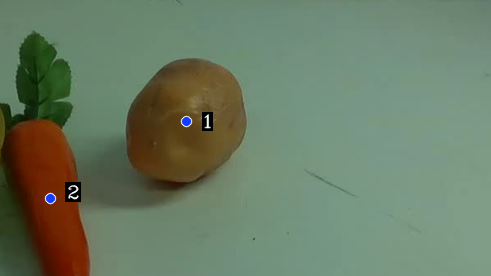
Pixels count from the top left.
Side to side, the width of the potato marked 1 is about 0.082 m.
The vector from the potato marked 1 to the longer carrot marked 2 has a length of 0.086 m.
